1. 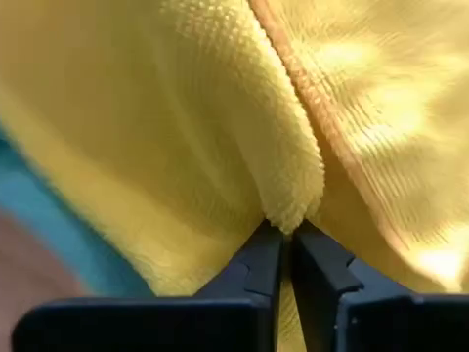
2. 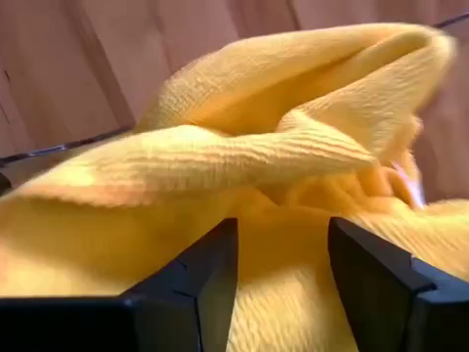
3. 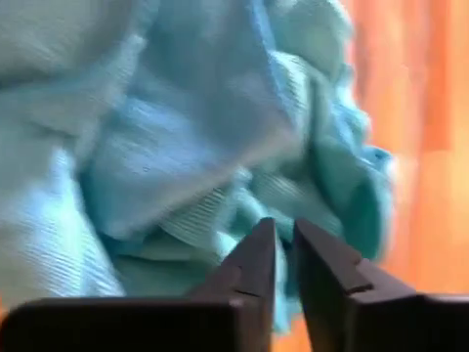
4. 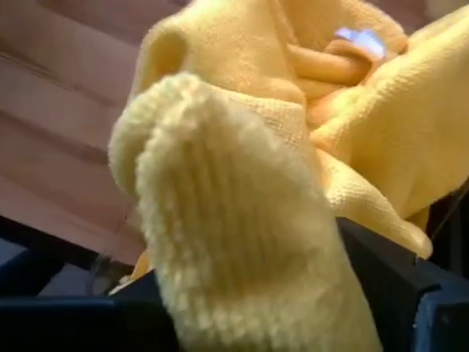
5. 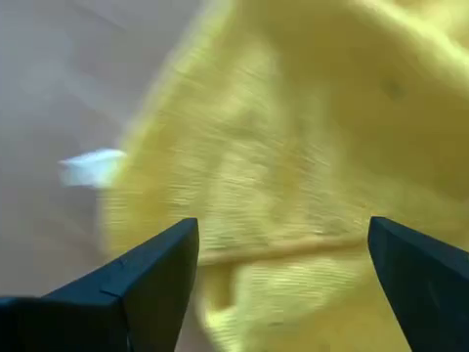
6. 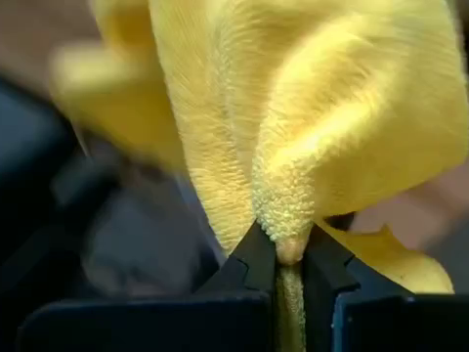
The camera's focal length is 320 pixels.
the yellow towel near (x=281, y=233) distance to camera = 8.2cm
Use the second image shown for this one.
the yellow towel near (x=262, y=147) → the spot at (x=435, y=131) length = 20.7cm
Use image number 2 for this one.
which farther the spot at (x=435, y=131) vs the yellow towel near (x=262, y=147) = The spot at (x=435, y=131)
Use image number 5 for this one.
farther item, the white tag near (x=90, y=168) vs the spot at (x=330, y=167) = The white tag near (x=90, y=168)
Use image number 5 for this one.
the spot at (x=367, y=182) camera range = 14.3cm
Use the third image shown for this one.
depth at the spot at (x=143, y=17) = 13.5cm
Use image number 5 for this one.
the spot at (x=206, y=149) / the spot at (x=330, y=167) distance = 6.2cm
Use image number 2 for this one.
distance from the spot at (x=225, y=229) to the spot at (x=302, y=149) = 3.3cm
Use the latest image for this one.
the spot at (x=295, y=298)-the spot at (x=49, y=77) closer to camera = The spot at (x=295, y=298)
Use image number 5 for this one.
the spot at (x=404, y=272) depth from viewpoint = 8.1cm
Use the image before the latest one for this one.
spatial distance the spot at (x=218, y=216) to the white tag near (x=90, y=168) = 7.9cm
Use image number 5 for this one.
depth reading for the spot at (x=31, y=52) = 18.9cm
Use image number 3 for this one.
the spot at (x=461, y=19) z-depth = 25.4cm
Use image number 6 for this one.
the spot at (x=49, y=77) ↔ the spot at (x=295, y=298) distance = 35.7cm
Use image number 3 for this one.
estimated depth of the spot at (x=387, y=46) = 25.1cm
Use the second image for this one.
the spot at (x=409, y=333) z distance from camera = 5.8cm
